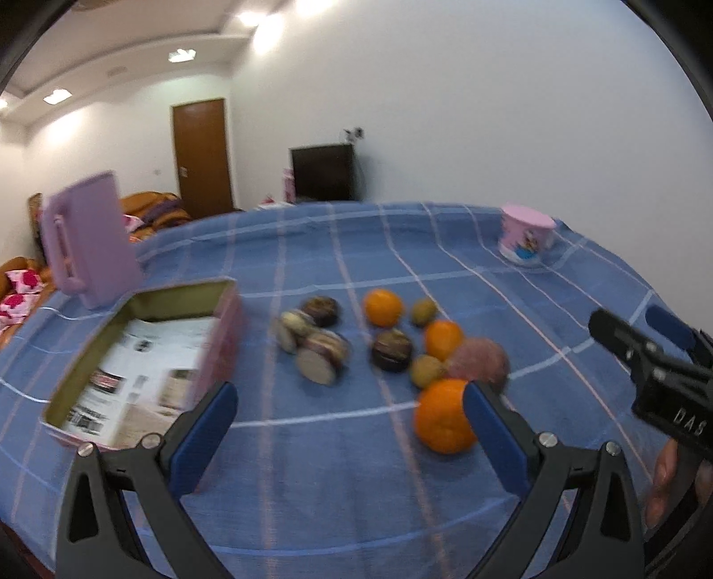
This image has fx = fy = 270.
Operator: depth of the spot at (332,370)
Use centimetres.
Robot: 19
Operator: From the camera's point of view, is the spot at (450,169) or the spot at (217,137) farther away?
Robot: spot at (217,137)
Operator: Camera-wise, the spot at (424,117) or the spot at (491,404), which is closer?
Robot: spot at (491,404)
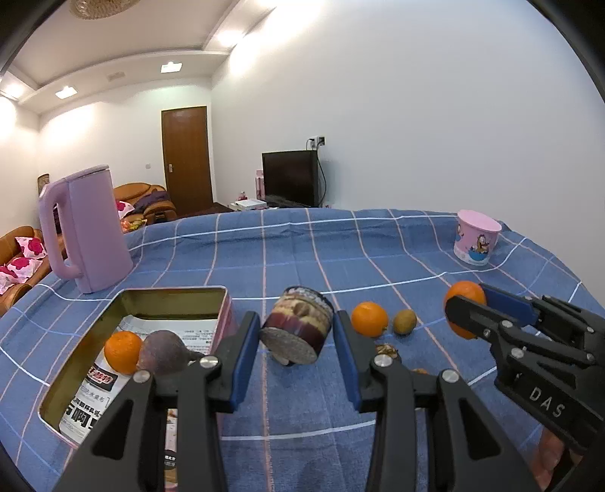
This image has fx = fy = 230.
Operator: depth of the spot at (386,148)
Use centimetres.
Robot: 117
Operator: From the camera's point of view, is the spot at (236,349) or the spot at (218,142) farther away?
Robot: spot at (218,142)
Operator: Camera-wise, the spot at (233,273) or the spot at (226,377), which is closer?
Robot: spot at (226,377)
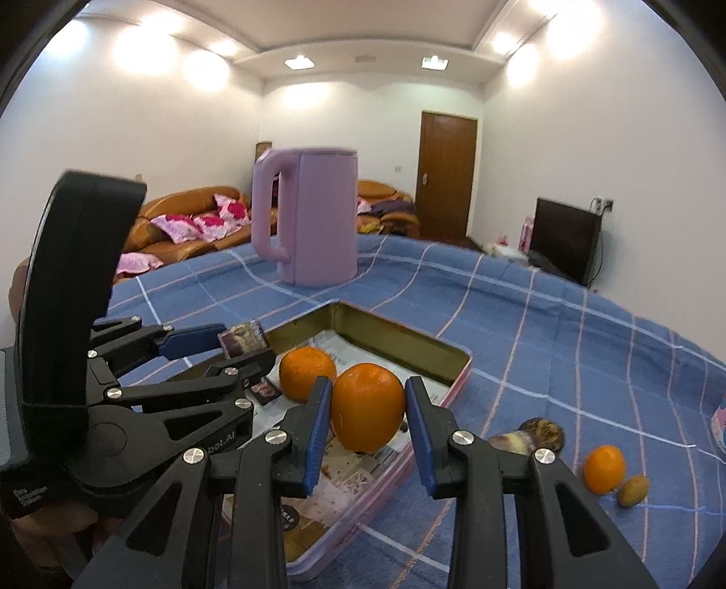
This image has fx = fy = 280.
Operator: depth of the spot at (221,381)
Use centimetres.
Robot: 11
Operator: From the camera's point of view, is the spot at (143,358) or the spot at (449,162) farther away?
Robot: spot at (449,162)
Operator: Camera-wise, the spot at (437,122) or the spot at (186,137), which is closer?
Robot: spot at (186,137)
